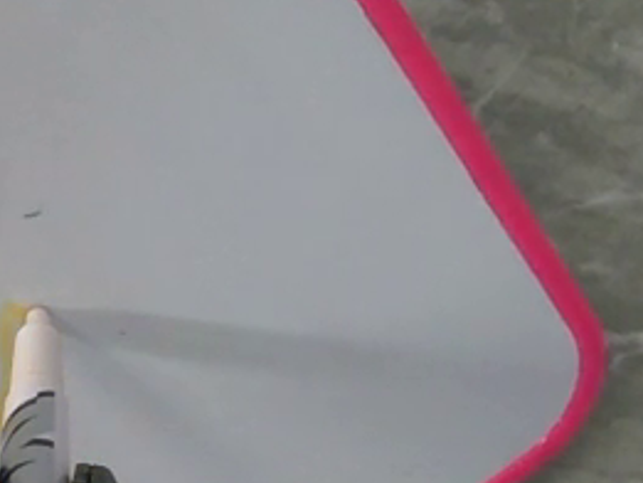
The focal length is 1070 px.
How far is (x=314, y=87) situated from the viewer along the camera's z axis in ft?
0.61

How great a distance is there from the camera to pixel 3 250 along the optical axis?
17.6cm

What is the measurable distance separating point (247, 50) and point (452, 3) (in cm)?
12.7

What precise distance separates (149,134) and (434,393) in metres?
0.09

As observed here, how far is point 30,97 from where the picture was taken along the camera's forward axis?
16.7 cm

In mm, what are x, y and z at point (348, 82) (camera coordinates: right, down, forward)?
(3, -26, 188)

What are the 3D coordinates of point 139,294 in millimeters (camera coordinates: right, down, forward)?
(-33, 9, 189)

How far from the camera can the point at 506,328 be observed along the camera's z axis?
0.741ft

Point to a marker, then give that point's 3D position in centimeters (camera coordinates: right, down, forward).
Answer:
(28, 383), at (-4.4, 2.1, 15.6)

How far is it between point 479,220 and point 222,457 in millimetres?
67

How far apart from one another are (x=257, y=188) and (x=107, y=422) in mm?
53

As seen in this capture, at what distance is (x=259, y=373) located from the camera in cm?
20.7

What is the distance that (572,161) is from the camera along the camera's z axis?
0.28m

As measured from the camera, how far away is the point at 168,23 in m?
0.17

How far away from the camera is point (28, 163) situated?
0.17 metres
